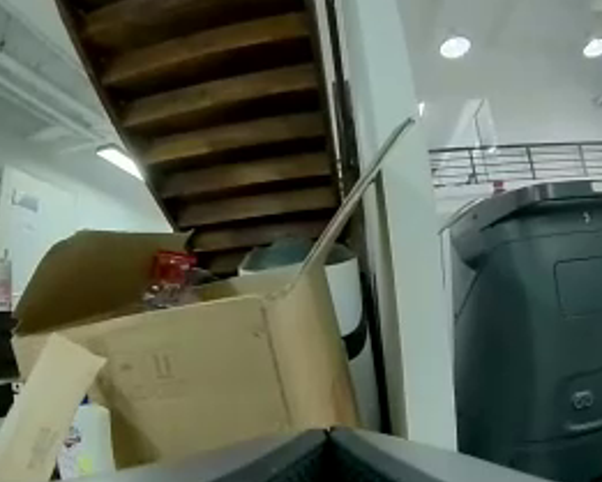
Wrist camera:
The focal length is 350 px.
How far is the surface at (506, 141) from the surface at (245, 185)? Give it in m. Just about 4.81 metres.
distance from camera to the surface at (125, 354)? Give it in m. Roughly 0.44 metres.
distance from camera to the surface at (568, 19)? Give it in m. About 4.03 metres.
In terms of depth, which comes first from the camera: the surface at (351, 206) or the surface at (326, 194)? The surface at (351, 206).
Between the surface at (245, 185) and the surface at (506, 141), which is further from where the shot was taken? The surface at (506, 141) is the more distant one.
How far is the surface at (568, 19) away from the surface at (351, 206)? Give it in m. It comes to 6.42 metres.
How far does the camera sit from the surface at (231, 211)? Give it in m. The depth is 2.40 metres.
